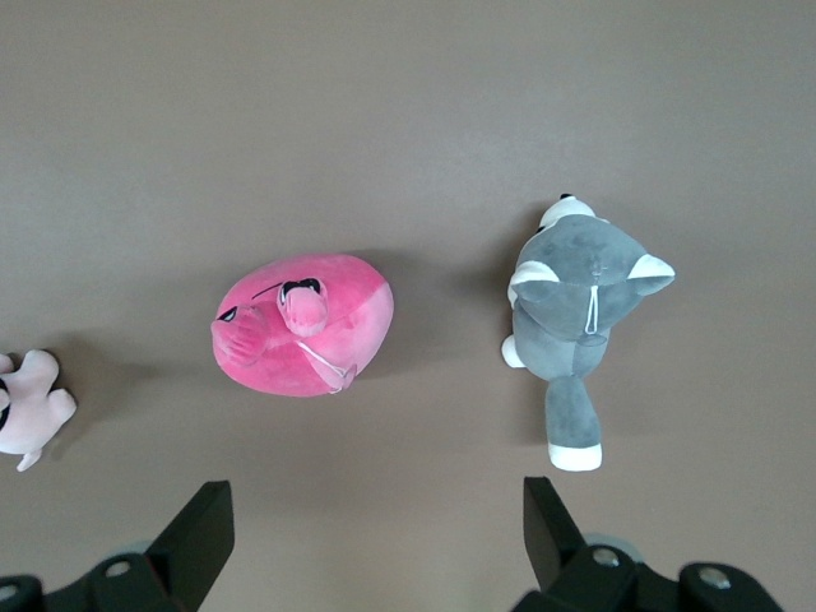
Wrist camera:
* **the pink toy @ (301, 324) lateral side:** left
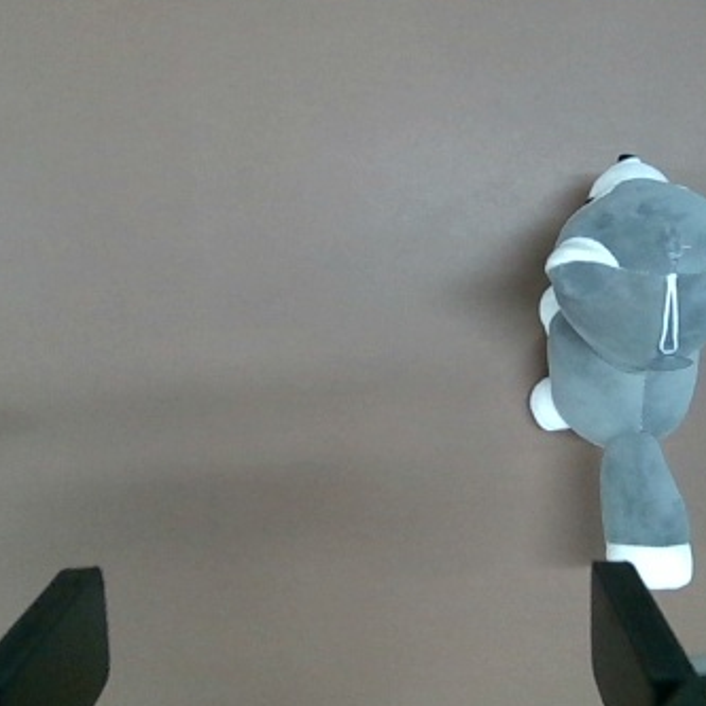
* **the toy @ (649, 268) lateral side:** right
